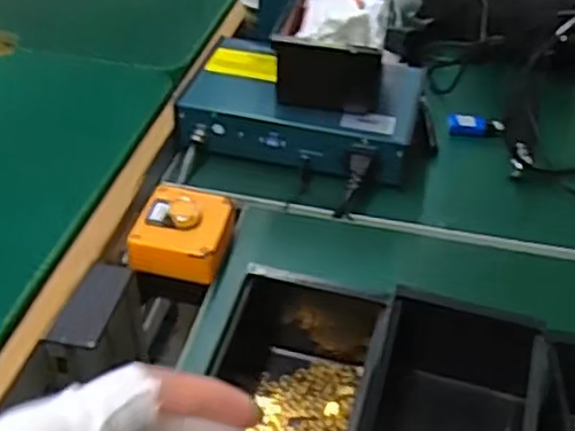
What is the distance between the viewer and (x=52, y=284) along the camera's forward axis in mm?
581

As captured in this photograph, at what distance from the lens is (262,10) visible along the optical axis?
890 millimetres

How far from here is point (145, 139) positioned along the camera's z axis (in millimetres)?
726

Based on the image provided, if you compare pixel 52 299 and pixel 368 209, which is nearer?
pixel 52 299

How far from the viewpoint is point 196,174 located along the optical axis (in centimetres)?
74.7

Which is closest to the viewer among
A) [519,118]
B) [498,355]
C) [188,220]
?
[498,355]

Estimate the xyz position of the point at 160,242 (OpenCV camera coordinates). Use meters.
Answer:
(-0.104, 0.022, 0.618)

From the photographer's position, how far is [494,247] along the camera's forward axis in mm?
656

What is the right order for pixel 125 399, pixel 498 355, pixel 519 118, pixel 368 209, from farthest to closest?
pixel 519 118
pixel 368 209
pixel 498 355
pixel 125 399

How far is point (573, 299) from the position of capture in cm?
63.9

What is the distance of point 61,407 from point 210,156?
1.676ft

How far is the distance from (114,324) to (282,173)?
0.786 feet

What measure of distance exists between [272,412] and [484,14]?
58.2cm

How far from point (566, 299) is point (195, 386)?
45.7 cm

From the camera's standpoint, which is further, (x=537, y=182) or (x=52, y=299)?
(x=537, y=182)

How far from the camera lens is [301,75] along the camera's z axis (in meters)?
0.717

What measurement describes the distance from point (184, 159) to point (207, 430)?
0.483 m

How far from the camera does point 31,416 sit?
243 millimetres

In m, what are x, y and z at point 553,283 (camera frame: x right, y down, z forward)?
(0.229, 0.059, 0.644)

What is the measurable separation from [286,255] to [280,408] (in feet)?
0.554

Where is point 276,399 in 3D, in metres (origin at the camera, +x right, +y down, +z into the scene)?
(-0.008, 0.131, 0.540)

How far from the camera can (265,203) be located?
0.710 m

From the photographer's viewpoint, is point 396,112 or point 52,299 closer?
point 52,299
